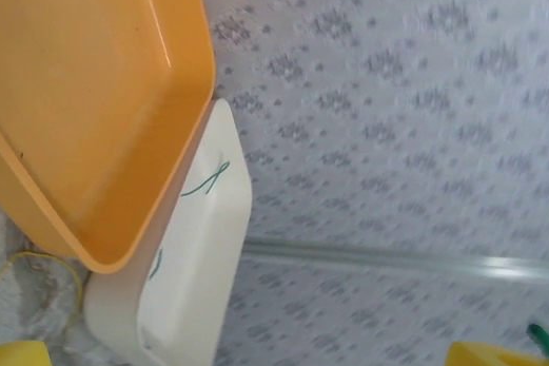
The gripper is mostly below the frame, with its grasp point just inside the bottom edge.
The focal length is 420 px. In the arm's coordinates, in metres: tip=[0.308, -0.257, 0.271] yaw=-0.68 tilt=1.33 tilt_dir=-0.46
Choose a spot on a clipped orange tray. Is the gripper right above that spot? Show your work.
Clipped orange tray: at (61, 69)
Where the gripper would land: left of the image
Gap right in the image ~ 0.259 m
Gap up in the image ~ 0.093 m
Image right, in the arm's axes = (cos(yaw), sin(yaw)) = (cos(-0.68), sin(-0.68)) = (0.778, -0.629)
Image up, in the arm's axes = (-sin(yaw), cos(yaw)) = (0.629, 0.778)
Move = gap right * image right + gap up * image up = 0.259 * (0.778, -0.629) + 0.093 * (0.629, 0.778) = (0.260, -0.091) m
New position = tip + move = (0.308, -0.257) + (0.260, -0.091) = (0.568, -0.348) m
Distance to move = sqrt(0.260**2 + (-0.091)**2) = 0.275 m
Lined up (within 0.02 m)? 0.275 >= 0.02, so no
